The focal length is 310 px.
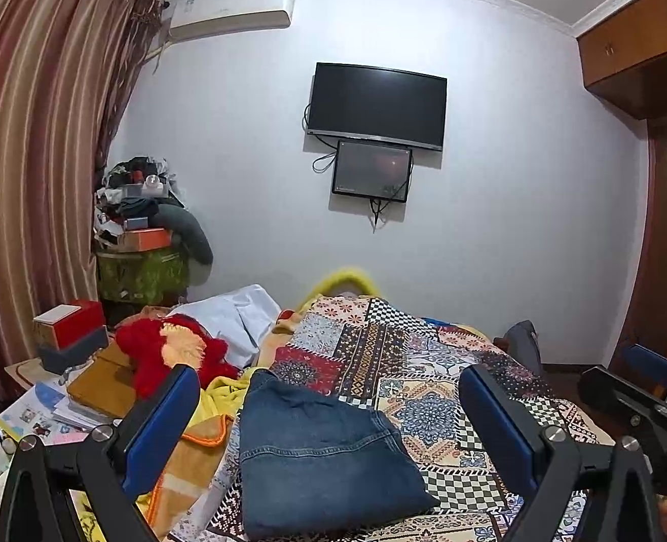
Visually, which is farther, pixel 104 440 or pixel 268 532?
pixel 268 532

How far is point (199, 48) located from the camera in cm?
158.0

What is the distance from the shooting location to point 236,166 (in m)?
1.744

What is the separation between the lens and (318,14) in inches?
57.94

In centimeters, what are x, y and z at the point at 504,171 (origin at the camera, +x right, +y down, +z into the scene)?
(101.6, -59.4, 158.7)

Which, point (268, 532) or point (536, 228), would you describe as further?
point (536, 228)

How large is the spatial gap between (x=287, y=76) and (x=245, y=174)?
658 millimetres

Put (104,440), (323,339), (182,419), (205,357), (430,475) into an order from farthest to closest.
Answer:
1. (323,339)
2. (205,357)
3. (430,475)
4. (182,419)
5. (104,440)

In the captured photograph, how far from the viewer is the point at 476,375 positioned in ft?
0.346

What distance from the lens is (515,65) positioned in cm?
141.0

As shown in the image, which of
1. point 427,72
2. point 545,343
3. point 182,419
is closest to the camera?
point 182,419

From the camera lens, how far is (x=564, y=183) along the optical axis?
1545mm

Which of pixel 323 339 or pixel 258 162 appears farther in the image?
pixel 258 162

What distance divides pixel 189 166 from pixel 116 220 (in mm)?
591

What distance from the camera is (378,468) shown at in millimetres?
377

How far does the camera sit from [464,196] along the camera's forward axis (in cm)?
165.0

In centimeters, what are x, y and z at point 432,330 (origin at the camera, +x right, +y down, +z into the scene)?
(32.9, 19.7, 98.4)

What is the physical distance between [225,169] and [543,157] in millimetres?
1983

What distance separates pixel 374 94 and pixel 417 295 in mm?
1194

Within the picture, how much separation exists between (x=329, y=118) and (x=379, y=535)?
1742 mm

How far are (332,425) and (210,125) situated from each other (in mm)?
1861

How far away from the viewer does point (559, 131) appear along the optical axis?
1.471 m

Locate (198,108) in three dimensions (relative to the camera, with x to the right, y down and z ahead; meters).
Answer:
(-0.865, -1.055, 1.677)
